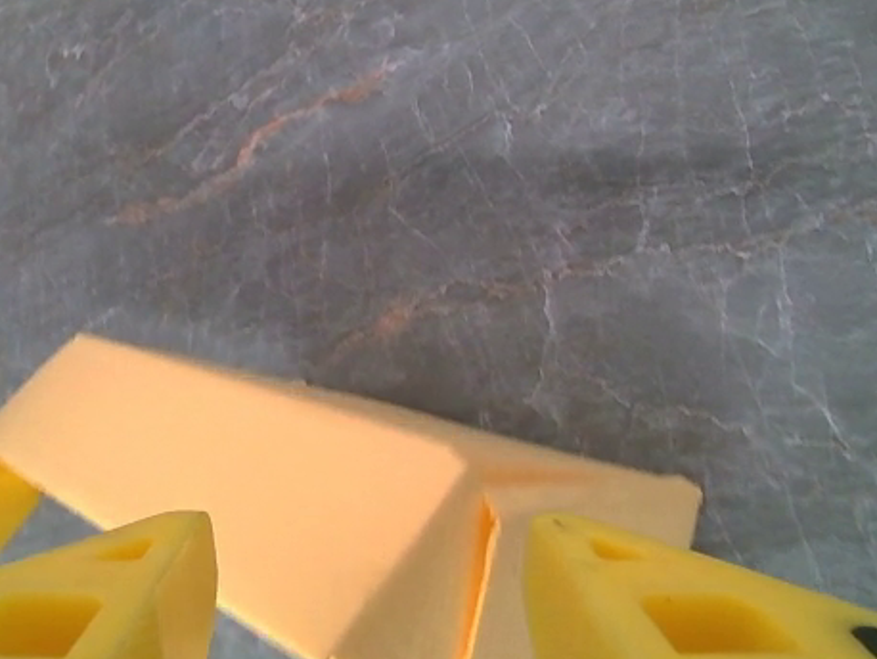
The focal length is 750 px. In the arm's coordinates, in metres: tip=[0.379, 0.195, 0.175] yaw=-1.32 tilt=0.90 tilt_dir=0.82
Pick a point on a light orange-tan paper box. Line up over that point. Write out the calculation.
Light orange-tan paper box: at (370, 520)
Going straight down, the gripper lands at: (498, 526)
Gap right in the picture ≈ -0.019 m
Gap up in the picture ≈ 0.001 m
Picture right, in the arm's axes = (cos(yaw), sin(yaw)) = (cos(-1.32), sin(-1.32)) = (0.248, -0.969)
Picture up, in the arm's axes = (-sin(yaw), cos(yaw)) = (0.969, 0.248)
Move = gap right × picture right + gap up × picture up = -0.019 × (0.248, -0.969) + 0.001 × (0.969, 0.248) = (-0.004, 0.019) m
Target = tip + move = (0.379, 0.195) + (-0.004, 0.019) = (0.375, 0.214) m
Length of the move = √((-0.004)² + 0.019²) = 0.019 m
Lined up before moving (within 0.02 m)? 0.019 < 0.02, so yes
